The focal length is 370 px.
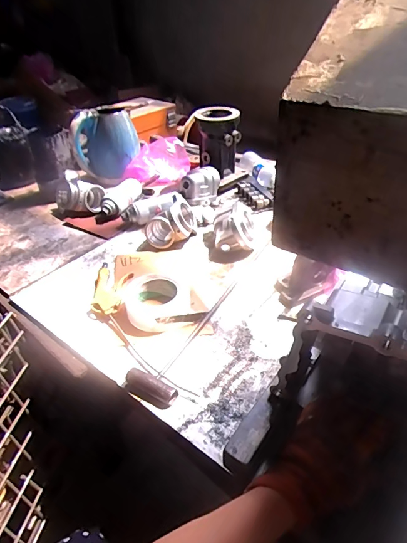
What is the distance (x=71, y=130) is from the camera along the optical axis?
110.5 centimetres

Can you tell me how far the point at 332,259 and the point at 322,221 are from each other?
33 mm

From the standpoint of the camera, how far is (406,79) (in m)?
0.195

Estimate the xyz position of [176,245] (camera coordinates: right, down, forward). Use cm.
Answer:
(-6.4, -6.1, 87.6)

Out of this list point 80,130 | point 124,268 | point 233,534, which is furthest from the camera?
point 80,130

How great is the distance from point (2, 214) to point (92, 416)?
0.615 meters

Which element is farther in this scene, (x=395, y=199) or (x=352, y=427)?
(x=352, y=427)

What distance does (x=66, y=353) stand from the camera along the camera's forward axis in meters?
0.660

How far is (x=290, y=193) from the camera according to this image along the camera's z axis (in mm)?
250

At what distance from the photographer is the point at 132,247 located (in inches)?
34.78

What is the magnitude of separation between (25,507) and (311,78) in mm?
837

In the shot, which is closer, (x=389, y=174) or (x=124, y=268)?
(x=389, y=174)

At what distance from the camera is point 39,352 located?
751 mm

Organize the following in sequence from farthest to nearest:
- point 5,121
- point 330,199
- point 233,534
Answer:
point 5,121 → point 233,534 → point 330,199

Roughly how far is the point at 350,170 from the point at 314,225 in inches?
1.85

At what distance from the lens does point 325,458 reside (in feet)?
1.284

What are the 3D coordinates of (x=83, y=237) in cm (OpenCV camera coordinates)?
(-30.4, -8.5, 94.5)

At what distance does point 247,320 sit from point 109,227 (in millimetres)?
492

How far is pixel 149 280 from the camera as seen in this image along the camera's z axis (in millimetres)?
728

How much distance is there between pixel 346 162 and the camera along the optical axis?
0.706 ft

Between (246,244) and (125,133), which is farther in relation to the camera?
(125,133)

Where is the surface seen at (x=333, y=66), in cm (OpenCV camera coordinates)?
(7.5, -11.8, 21.5)

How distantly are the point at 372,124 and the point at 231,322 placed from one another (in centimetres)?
52.2
